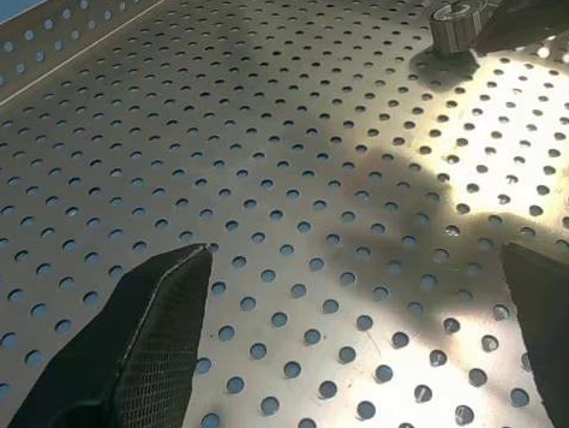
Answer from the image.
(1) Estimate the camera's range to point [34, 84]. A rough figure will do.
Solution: 0.32 metres
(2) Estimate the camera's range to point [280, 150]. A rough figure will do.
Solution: 0.26 metres
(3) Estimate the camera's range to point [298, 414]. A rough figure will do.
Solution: 0.17 metres
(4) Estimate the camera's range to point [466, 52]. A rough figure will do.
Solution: 0.31 metres
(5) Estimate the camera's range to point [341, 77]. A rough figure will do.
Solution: 0.30 metres
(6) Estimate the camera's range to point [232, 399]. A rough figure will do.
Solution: 0.17 metres
